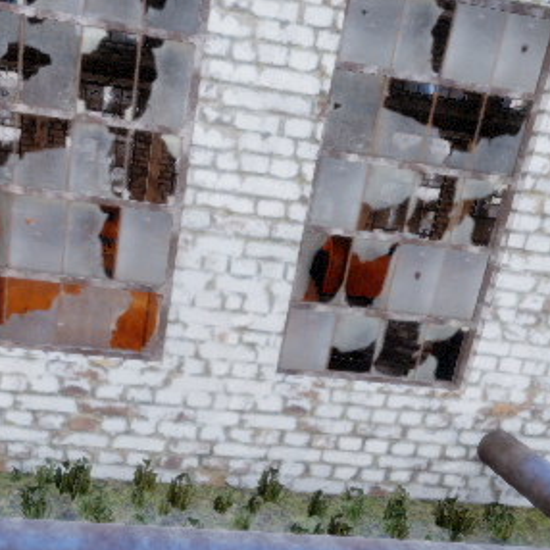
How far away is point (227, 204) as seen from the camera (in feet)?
26.3

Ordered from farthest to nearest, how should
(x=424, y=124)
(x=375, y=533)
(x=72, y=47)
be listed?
(x=424, y=124) → (x=72, y=47) → (x=375, y=533)

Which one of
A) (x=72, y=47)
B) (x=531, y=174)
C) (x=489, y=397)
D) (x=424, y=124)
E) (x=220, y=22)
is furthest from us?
(x=424, y=124)

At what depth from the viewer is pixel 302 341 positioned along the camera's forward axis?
11.8m

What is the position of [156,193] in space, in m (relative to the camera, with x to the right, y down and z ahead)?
(-5.08, -3.32, 25.64)

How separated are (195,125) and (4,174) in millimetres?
38771

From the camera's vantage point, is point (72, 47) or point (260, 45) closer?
point (260, 45)

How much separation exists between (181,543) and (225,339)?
3.51m

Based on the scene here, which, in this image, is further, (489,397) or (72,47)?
(72,47)

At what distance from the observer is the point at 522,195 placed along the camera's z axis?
356 inches

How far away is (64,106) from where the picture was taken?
24063mm

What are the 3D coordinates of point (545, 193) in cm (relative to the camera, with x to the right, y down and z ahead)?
(353, -103, 913)

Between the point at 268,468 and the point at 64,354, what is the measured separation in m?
3.41

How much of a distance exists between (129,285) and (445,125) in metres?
21.9

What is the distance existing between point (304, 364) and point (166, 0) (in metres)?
18.1

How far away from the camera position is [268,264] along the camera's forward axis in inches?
327

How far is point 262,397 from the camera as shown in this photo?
8664 millimetres

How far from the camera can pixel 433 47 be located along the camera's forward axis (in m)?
27.5

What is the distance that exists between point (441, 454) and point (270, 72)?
19.9 feet

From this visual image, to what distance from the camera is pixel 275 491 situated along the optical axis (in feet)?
28.2

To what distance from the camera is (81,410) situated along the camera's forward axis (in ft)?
26.3

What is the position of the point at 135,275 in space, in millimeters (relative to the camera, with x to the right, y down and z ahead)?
(-2612, 41, 11090)

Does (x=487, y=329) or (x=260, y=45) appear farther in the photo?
(x=487, y=329)
